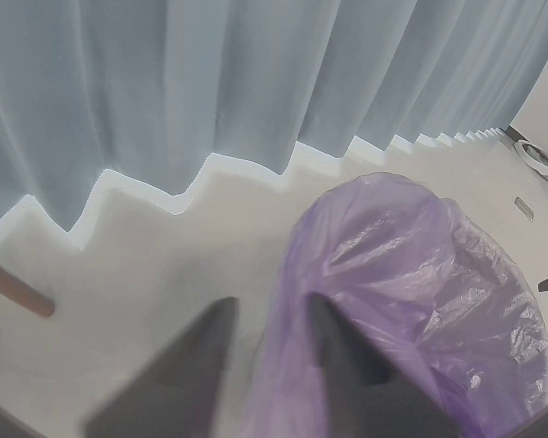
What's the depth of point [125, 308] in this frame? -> 292 mm.
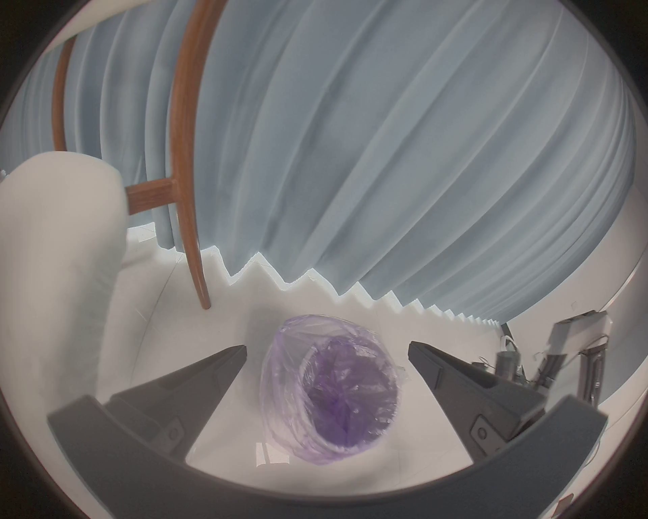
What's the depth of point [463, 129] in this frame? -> 253 mm.
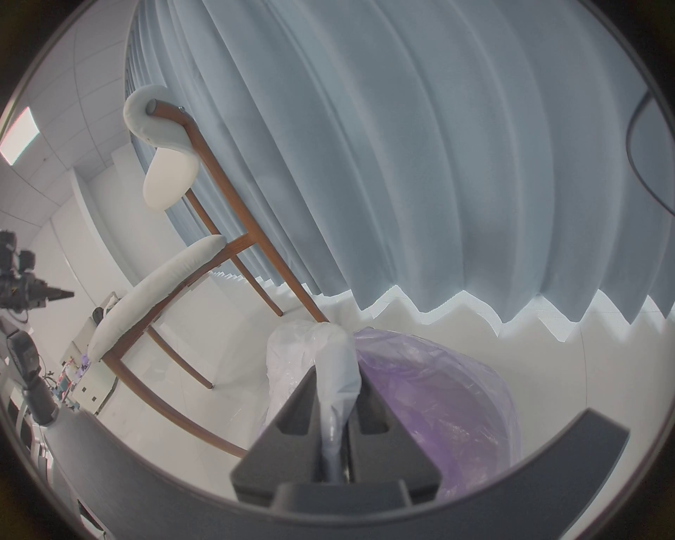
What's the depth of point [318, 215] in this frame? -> 423 mm.
